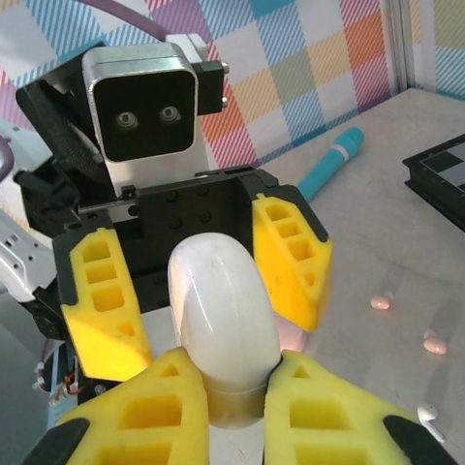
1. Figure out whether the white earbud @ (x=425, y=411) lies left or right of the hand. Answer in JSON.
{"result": "right"}
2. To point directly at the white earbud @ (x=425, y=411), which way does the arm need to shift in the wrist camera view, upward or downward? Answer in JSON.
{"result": "down"}
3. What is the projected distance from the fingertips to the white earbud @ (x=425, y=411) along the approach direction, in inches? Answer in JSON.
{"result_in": 6.6}
